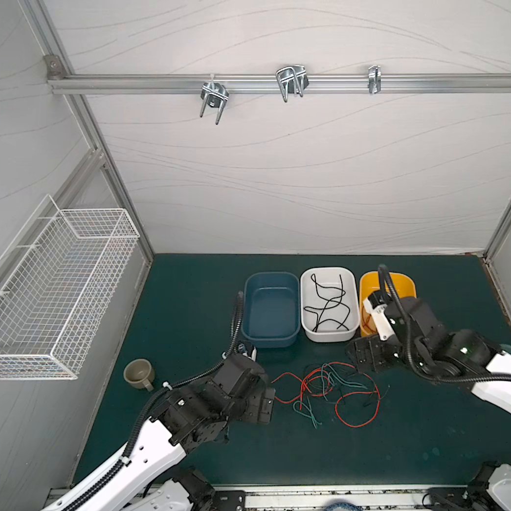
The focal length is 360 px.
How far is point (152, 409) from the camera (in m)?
0.51
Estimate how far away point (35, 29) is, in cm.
73.3
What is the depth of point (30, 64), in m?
0.74
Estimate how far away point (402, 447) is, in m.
0.83
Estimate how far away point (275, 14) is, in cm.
73.7
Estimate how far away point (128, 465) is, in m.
0.46
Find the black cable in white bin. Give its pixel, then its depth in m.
(337, 301), 1.094 m
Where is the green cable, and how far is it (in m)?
(305, 410), 0.885 m
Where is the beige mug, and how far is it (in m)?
(138, 373), 0.930 m
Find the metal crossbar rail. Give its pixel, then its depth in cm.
(276, 83), 68.4 cm
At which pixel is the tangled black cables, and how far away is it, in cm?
(299, 430), 86.2 cm
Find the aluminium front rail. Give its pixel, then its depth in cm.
(263, 508), 76.2 cm
